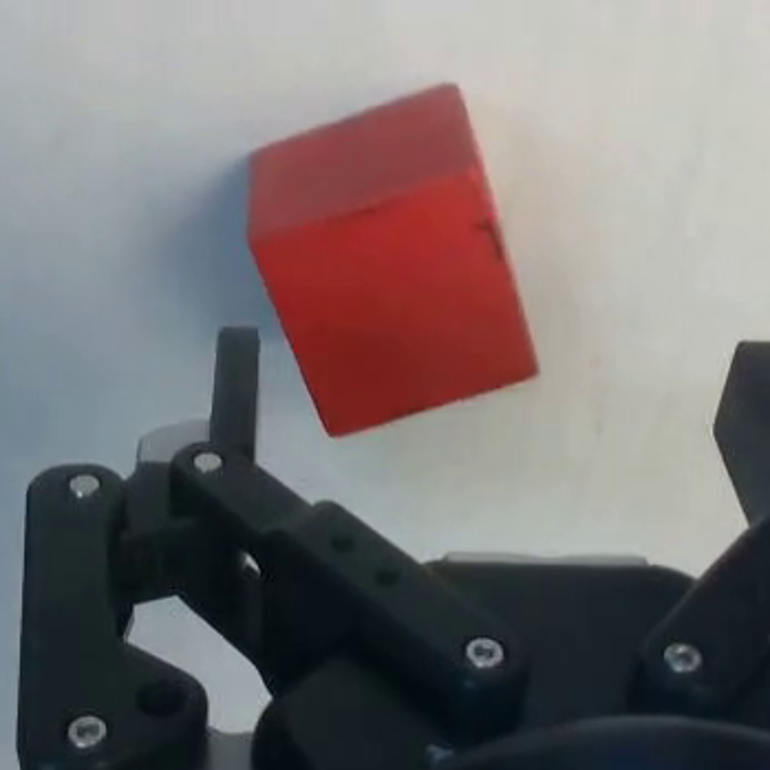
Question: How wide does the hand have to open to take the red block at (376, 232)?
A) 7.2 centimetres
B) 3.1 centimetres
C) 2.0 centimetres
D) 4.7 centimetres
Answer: D) 4.7 centimetres

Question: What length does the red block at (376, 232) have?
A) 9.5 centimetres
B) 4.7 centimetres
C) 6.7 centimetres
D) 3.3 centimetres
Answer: C) 6.7 centimetres

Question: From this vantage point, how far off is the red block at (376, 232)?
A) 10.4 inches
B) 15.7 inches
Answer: A) 10.4 inches

